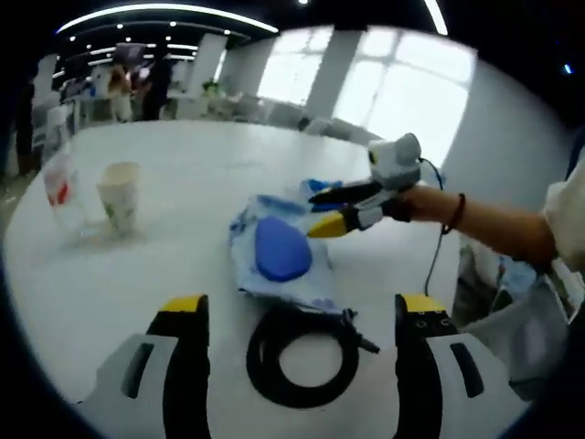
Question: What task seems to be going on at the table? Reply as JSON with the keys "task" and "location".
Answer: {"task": "handling a soft packet with a hand-held gripper", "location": "white table"}

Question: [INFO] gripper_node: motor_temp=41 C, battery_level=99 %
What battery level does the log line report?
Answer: 99 %

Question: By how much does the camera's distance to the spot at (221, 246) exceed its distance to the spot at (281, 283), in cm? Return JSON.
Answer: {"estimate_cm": 4.2}

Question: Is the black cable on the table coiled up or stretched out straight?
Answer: The black cable is coiled up in a ring.

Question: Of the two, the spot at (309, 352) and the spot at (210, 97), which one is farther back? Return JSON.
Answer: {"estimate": "spot at (210, 97)"}

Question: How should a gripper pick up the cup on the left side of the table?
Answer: Grip it gently around its sides and keep it upright so that it isn't crushed or tipped over.

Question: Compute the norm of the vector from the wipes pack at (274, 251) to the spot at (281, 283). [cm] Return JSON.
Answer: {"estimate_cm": 4.1}

